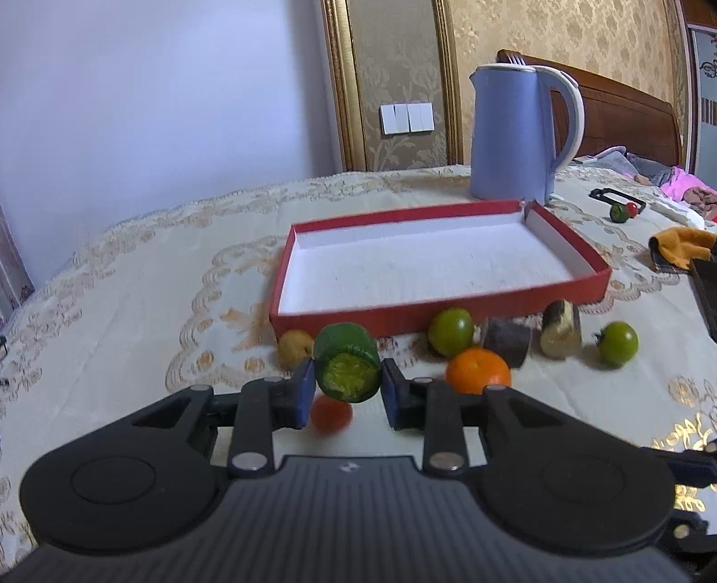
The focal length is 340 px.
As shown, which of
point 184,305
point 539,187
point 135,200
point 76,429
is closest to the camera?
point 76,429

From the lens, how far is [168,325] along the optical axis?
0.31 metres

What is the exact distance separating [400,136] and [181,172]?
678 mm

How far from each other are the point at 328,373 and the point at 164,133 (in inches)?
39.63

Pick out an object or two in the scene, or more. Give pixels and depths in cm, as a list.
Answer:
- red tray (437,257): 36.7 cm
- orange (478,371): 19.0 cm
- green cucumber chunk (346,375): 13.8 cm

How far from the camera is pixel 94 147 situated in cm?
72.9

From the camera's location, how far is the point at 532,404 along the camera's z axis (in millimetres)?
82

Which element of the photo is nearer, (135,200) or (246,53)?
(246,53)

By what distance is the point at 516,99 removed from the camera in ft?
1.34

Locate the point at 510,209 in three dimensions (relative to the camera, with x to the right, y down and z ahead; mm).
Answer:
(206, -109, 413)

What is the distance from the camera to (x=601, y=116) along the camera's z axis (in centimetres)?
108.4

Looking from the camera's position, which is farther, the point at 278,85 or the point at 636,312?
the point at 278,85

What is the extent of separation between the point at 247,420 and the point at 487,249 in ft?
1.16

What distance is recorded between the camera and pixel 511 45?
0.92 meters

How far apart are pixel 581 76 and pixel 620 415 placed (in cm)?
155.0

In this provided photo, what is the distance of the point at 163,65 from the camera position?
69.5 centimetres

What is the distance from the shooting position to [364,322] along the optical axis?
0.26 metres

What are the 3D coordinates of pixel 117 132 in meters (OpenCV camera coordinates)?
(-0.729, -0.479, 0.740)
